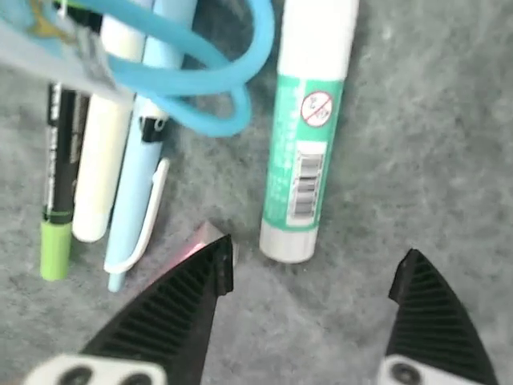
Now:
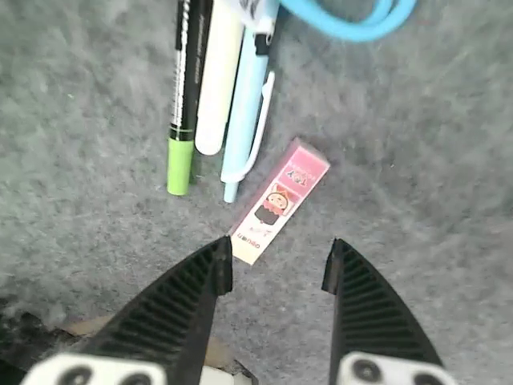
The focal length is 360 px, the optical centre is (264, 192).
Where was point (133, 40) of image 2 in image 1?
[5, 100]
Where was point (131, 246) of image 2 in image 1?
[3, 321]
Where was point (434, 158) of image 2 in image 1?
[349, 266]
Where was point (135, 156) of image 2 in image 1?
[7, 227]
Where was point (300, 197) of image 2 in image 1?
hidden
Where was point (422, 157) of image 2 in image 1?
[336, 263]
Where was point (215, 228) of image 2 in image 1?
[102, 312]
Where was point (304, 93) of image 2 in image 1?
[208, 182]
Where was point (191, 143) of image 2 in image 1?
[68, 226]
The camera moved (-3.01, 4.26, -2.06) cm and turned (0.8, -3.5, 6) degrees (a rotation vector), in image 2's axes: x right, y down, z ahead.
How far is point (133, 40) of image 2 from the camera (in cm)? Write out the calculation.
Same point in image 1: (5, 100)
Lens distortion: small
With the camera's turn undone = (5, 100) rotated by (-0.8, 3.5, -6) degrees = (30, 134)
Parallax in x = 30 - 133 = -103 px
Pixels from centre = 30 - 264 = -234 px
Depth = (focal length * move right - pixels from centre * move ahead) / parallax = (360 * (-3.01) - (-234) * (-2.06)) / (-103) = (-1083.6 - 482.04) / (-103) = -1565.64 / (-103) = 15.2 cm
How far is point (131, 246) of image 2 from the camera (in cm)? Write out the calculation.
Same point in image 1: (3, 321)
Lens distortion: small
With the camera's turn undone = (3, 321) rotated by (-0.8, 3.5, -6) degrees = (48, 346)
Parallax in y = 346 - 246 = 100 px
Pixels from centre = 346 - 192 = 154 px
Depth = (focal length * move down - pixels from centre * move ahead) / parallax = (360 * 4.26 - 154 * (-2.06)) / 100 = (1533.6 - (-317.24)) / 100 = 1850.84 / 100 = 18.5 cm
